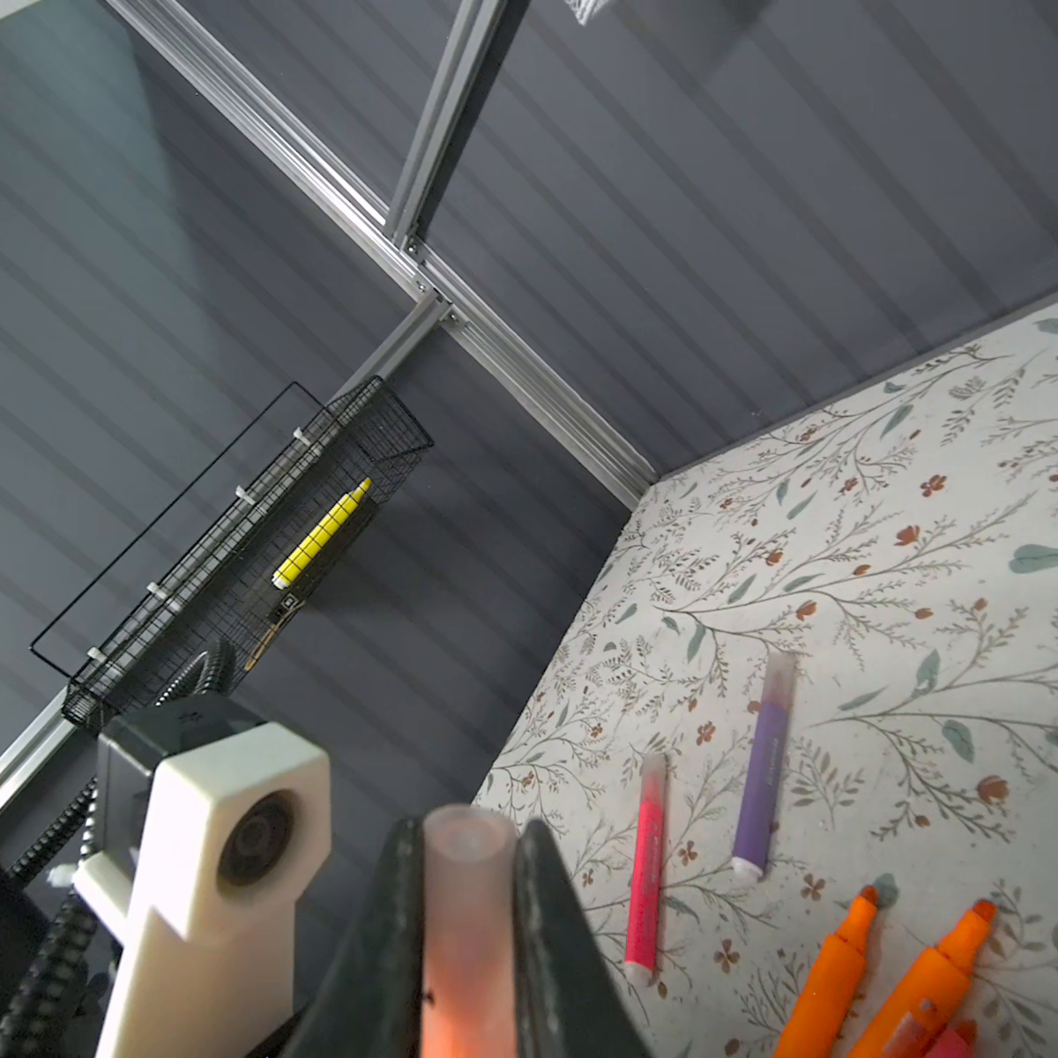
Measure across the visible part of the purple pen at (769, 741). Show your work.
Real size ~ 13.1 cm
Edge pixels: (746, 874), (786, 653)
Size in the image = sqrt((786 - 746)**2 + (874 - 653)**2) = 225 px
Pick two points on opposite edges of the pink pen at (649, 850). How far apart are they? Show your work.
Real size ~ 12.8 cm
Edge pixels: (639, 970), (658, 753)
Size in the image = sqrt((658 - 639)**2 + (970 - 753)**2) = 218 px
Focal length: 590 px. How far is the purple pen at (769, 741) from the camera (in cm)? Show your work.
Depth = focal length * real size / size in the image = 590 * 13.1 / 225 = 34.4 cm
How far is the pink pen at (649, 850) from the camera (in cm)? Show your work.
Depth = focal length * real size / size in the image = 590 * 12.8 / 218 = 34.6 cm
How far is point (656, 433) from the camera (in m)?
0.782
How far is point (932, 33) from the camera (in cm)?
37.3
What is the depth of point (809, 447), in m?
0.537
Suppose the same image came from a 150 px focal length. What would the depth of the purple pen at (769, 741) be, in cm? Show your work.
Depth = focal length * real size / size in the image = 150 * 13.1 / 225 = 8.7 cm
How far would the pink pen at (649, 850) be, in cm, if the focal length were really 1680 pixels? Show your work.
Depth = focal length * real size / size in the image = 1680 * 12.8 / 218 = 98.6 cm
